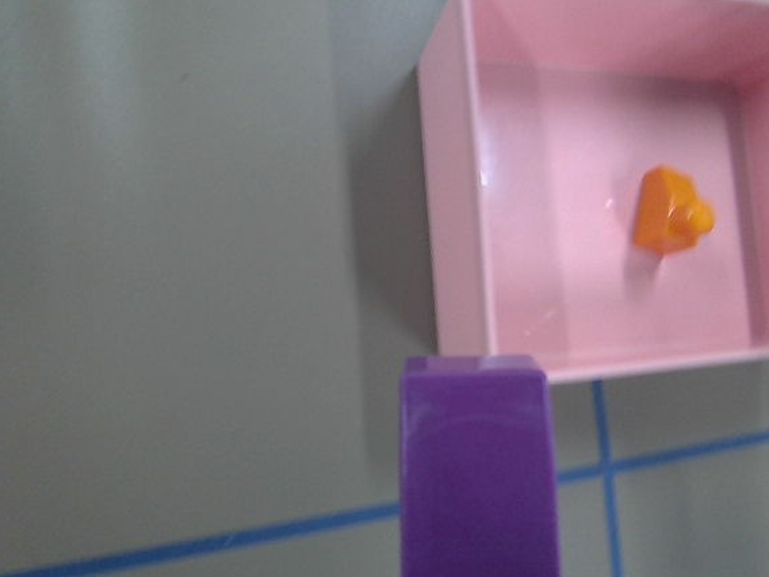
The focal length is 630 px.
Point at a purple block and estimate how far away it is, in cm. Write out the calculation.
Location: (478, 463)
Edge pixels: (401, 497), (555, 496)
Apparent size = sqrt((555 - 401)^2 + (497 - 496)^2) = 154 px
Real size: about 3.0 cm
Distance = focal length * real size / apparent size = 630 * 3.0 / 154 = 12.3 cm
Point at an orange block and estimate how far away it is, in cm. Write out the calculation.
Location: (674, 216)
Edge pixels: (670, 252), (682, 173)
Apparent size = sqrt((682 - 670)^2 + (252 - 173)^2) = 80 px
Real size: about 6.0 cm
Distance = focal length * real size / apparent size = 630 * 6.0 / 80 = 47.2 cm
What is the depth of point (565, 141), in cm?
48.0
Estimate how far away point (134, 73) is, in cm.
38.4
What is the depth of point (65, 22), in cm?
37.3
